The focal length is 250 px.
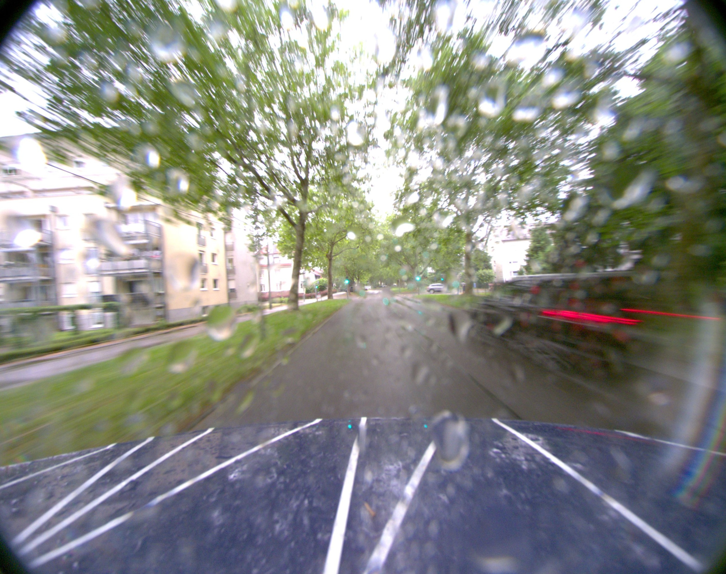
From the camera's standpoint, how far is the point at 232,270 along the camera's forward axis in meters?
29.2

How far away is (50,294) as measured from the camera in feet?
75.5

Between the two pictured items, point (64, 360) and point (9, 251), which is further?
point (9, 251)

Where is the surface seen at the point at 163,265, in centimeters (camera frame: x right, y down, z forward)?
(-1602, -191, 2038)

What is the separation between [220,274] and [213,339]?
2131cm

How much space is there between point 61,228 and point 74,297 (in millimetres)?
5758

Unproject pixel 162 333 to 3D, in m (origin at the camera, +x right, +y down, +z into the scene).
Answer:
(-10.42, 2.26, 13.12)

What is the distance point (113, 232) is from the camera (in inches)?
745

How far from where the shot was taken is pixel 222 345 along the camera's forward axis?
7.93 metres

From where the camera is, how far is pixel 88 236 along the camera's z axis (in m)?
20.4

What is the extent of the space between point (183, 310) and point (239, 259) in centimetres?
933

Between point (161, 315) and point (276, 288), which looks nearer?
point (161, 315)

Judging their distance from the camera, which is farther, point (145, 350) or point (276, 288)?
point (276, 288)

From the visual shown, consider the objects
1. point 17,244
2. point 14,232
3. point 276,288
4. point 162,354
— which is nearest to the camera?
point 162,354

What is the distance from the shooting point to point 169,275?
20.6 m

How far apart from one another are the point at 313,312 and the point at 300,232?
204 inches

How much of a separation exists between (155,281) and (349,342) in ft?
70.1

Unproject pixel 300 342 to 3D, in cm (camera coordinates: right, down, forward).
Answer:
(-200, 165, 797)

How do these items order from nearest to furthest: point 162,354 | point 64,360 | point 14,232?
point 162,354 < point 64,360 < point 14,232

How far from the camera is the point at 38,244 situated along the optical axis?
19590 mm

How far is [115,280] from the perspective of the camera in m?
20.1

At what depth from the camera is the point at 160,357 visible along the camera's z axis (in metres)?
7.02

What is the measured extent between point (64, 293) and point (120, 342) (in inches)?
664
